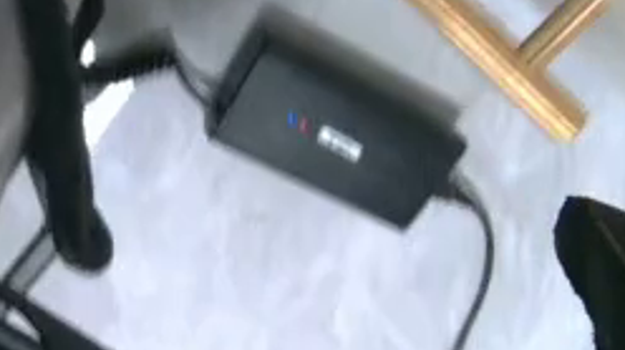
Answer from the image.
width (the small black box at pixel (x=344, y=122)):
12 cm
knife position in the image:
not found
